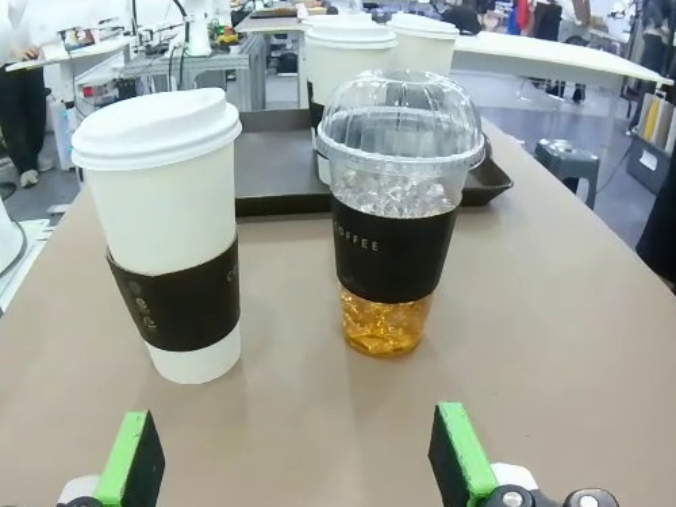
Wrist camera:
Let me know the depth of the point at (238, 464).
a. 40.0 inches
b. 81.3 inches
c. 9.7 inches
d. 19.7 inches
c
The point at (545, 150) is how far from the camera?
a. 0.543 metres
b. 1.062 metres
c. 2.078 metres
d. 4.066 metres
c
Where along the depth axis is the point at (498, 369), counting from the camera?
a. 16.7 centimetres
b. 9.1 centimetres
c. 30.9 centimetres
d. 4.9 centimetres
c
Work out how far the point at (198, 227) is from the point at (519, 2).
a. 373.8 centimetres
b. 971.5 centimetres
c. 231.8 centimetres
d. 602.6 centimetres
d
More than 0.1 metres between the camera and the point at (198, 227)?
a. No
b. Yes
b
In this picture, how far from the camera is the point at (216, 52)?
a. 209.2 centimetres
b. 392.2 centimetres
a
